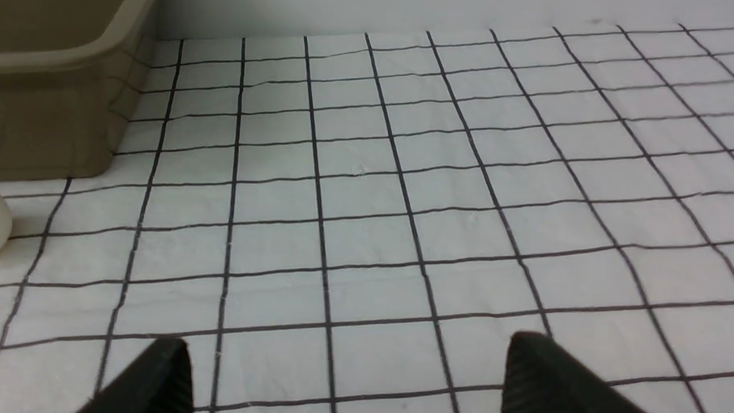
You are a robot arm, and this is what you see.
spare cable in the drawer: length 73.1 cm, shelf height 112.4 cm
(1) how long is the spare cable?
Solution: 73.1 cm
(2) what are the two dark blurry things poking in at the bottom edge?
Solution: the gripper's fingers
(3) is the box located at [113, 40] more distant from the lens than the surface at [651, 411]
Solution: Yes
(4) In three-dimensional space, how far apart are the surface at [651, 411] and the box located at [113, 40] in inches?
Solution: Roughly 11 inches
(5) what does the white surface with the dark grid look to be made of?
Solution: It looks like cloth or a similar soft sheet.
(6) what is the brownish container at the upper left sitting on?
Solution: It's sitting on the white surface with the black grid lines.
